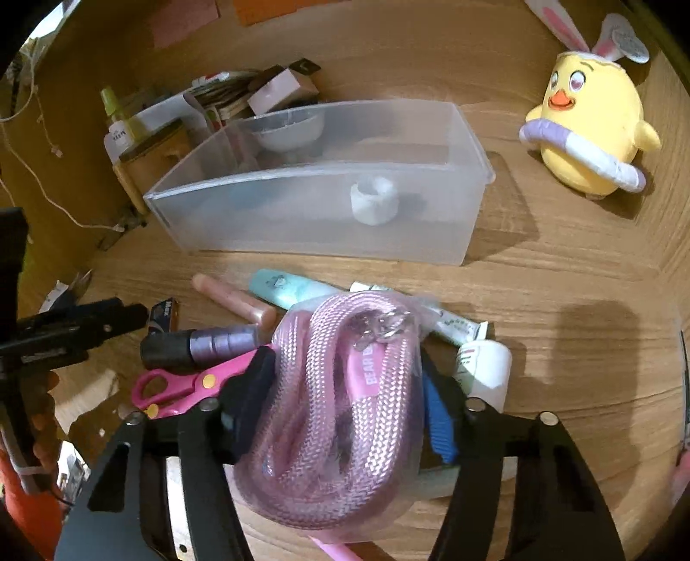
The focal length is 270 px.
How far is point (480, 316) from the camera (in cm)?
14.5
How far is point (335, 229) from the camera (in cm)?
17.2
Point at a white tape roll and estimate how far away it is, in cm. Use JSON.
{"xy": [372, 195], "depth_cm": 14.2}
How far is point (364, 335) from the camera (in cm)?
11.2
